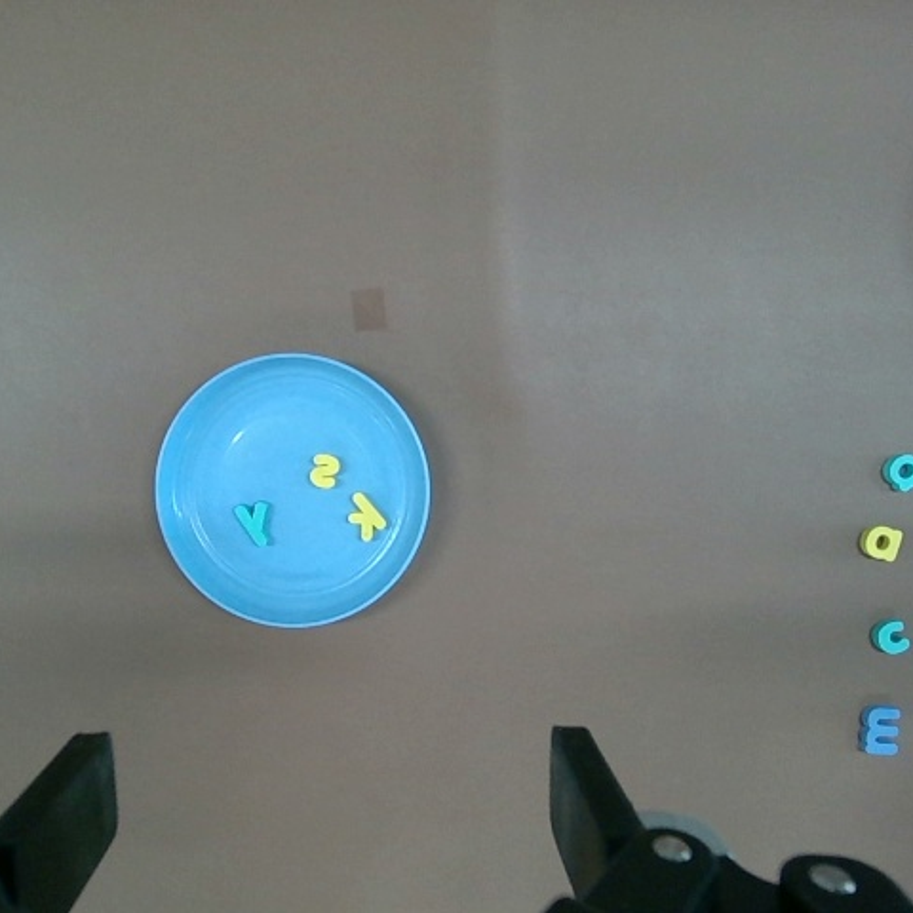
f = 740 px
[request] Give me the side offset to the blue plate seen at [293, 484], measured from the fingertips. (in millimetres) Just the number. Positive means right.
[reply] -56
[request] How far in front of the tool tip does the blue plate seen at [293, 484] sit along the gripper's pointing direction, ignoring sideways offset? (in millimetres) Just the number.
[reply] 387
